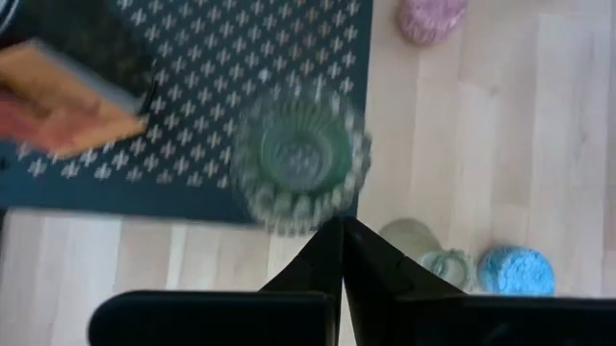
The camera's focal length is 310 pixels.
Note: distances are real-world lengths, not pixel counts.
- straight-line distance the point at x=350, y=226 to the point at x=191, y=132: 11.6 cm.
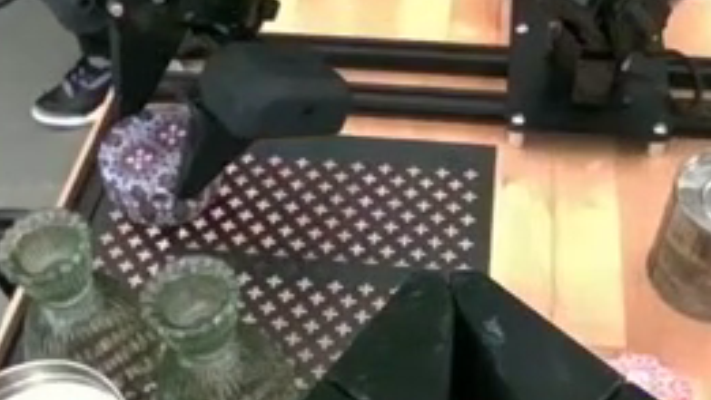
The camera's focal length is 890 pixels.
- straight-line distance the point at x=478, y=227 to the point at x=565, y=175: 21.7 cm.
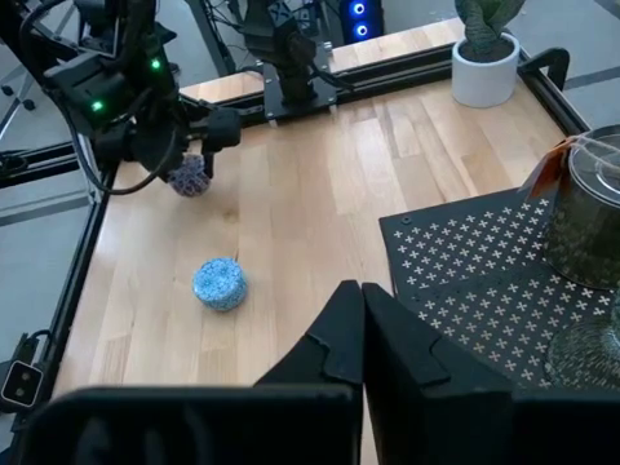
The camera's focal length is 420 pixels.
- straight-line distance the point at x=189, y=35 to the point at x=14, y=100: 127.1 cm.
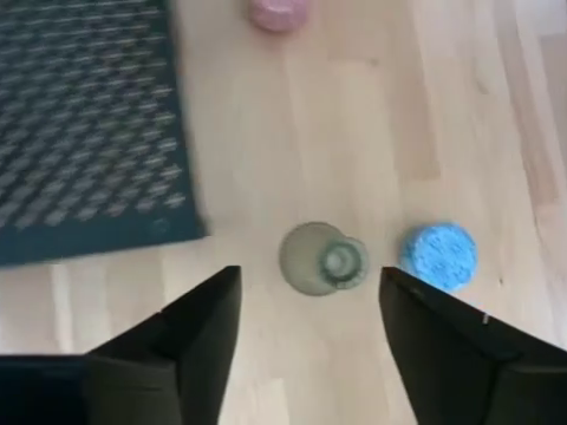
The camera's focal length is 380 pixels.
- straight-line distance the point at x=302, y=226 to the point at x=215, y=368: 28.6 cm.
